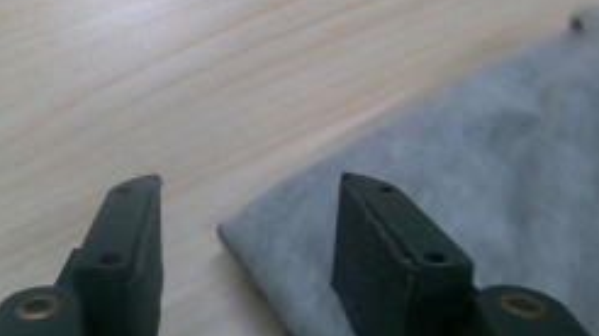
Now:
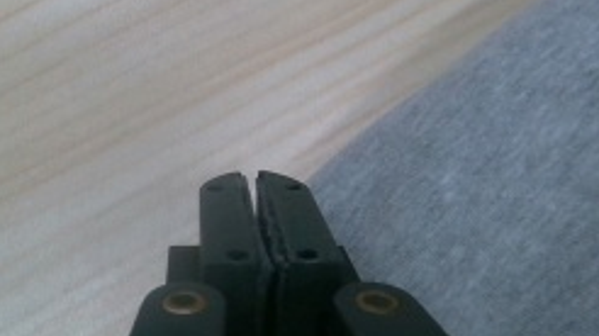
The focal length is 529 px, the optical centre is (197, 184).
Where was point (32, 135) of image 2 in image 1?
[124, 177]
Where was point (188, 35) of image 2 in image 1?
[251, 103]
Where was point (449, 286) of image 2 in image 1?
hidden
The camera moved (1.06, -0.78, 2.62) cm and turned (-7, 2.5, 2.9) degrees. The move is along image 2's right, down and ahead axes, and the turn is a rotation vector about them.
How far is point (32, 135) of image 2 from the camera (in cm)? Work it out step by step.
Match in image 1: (124, 177)
Lens distortion: small
Corrected for the turn = (124, 177) rotated by (7, -2.5, -2.9) degrees = (98, 116)
Disparity in x = 98 - 32 = 66 px
Pixels from centre = 98 - 197 = -99 px
Depth = (focal length * move right - pixels from centre * move ahead) / disparity = (529 * 1.06 - (-99) * 2.62) / 66 = (560.74 - (-259.38)) / 66 = 820.12 / 66 = 12.4 cm
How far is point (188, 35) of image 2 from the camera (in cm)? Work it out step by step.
Match in image 1: (251, 103)
Lens distortion: small
Corrected for the turn = (251, 103) rotated by (7, -2.5, -2.9) degrees = (223, 34)
Disparity in x = 223 - 188 = 35 px
Pixels from centre = 223 - 197 = 26 px
Depth = (focal length * move right - pixels from centre * move ahead) / disparity = (529 * 1.06 - 26 * 2.62) / 35 = (560.74 - 68.12) / 35 = 492.62 / 35 = 14.1 cm
